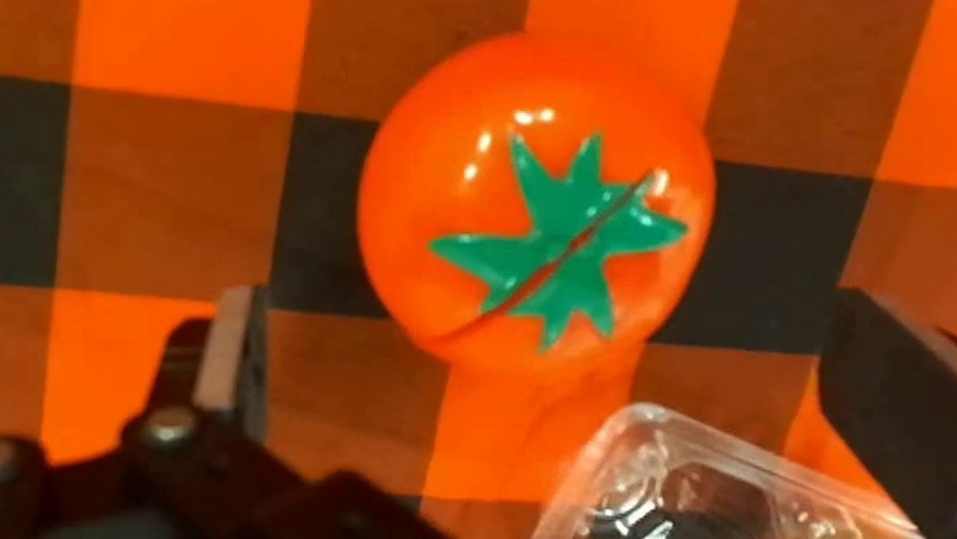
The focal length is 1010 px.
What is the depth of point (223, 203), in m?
0.191
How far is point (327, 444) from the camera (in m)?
0.212
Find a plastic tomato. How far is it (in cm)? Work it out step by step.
Pixel: (431, 180)
Edges: (362, 178), (706, 235)
Size in the image = √((706 − 362)² + (235 − 178)²) = 349 px
Physical size ≈ 5.6 cm
Distance from the camera = focal length × physical size / size in the image = 1010 × 5.6 / 349 = 16.2 cm
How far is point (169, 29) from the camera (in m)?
0.180
